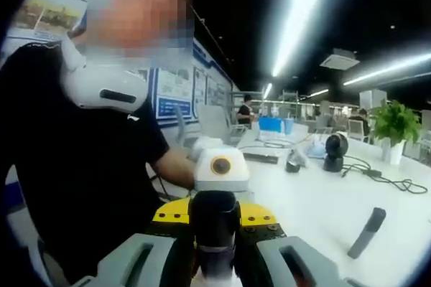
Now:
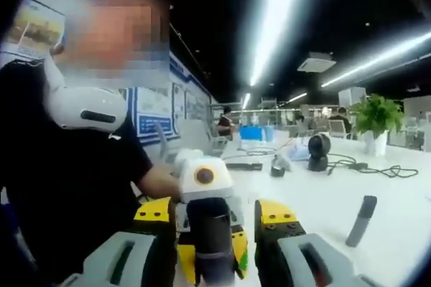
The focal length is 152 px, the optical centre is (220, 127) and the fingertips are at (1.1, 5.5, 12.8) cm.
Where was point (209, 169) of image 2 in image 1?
[226, 159]
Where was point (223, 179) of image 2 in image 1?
[240, 170]
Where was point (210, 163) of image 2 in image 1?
[228, 153]
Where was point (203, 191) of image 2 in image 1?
[218, 181]
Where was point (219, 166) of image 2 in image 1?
[237, 157]
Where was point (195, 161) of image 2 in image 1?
[212, 151]
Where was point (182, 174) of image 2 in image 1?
[199, 162]
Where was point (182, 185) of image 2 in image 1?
[198, 173]
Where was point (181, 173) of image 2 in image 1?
[198, 160]
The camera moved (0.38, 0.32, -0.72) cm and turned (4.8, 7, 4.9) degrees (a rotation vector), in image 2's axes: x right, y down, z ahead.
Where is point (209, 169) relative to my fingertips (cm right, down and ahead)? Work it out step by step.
Match in image 1: (226, 159)
Lens distortion: small
Corrected for the turn = (226, 159) rotated by (-4.8, -7, -4.9) degrees = (211, 173)
Parallax in y = 173 - 169 = 4 px, too small to triangulate
Depth ~ 19.3 cm
Right of the camera ~ -1.5 cm
Down from the camera ~ 5.5 cm
Offset = (right, down, depth) - fingertips = (-1.5, 5.5, 19.3) - (1.1, 5.5, 12.8) = (-2.6, 0.0, 6.5) cm
Would the fingertips close on that exact spot? no
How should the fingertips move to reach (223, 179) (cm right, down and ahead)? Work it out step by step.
Match in image 1: (240, 170)
Lens distortion: small
Corrected for the turn = (240, 170) rotated by (-4.8, -7, -4.9) degrees = (226, 182)
Parallax in x = 226 - 223 = 3 px, too small to triangulate
Depth ~ 20.1 cm
Right of the camera ~ 0.4 cm
Down from the camera ~ 7.1 cm
Offset = (right, down, depth) - fingertips = (0.4, 7.1, 20.1) - (1.1, 5.5, 12.8) = (-0.7, 1.6, 7.3) cm
Would the fingertips close on that exact spot? no
